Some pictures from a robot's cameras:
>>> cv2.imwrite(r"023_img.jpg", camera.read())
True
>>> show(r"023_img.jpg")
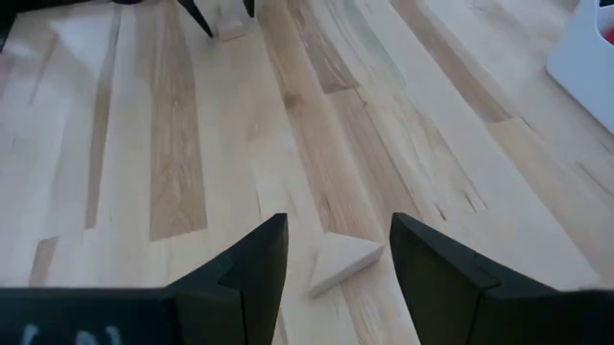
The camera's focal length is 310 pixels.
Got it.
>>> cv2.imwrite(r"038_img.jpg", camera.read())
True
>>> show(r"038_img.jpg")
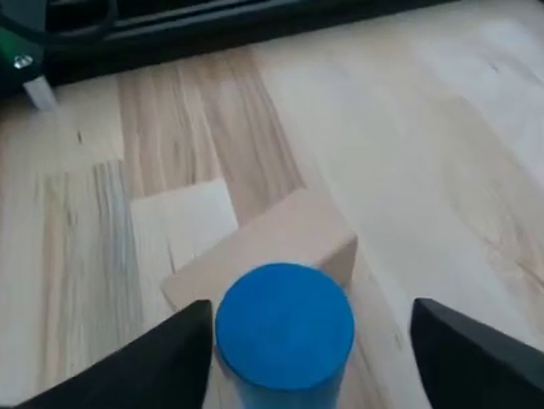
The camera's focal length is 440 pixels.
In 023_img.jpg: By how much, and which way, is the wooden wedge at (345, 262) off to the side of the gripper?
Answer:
1.1 centimetres right
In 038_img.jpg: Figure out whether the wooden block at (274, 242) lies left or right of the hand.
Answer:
Left
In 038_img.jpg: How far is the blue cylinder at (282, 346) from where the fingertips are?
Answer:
2.3 centimetres
